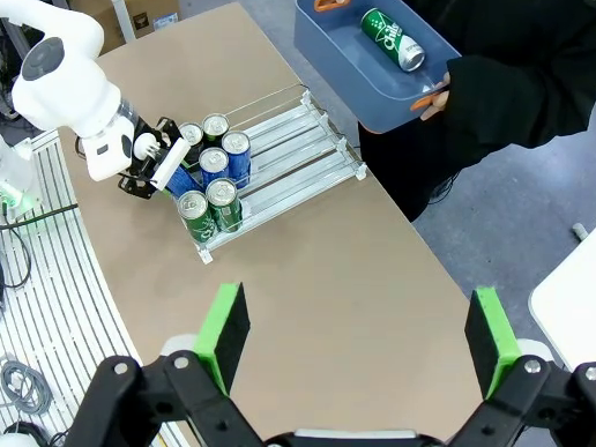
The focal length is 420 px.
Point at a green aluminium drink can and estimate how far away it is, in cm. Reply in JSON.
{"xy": [405, 53], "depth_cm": 70.1}
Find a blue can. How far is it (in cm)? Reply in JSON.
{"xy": [214, 158], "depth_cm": 70.1}
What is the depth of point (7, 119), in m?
1.715
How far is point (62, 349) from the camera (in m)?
0.725
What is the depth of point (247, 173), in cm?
80.9
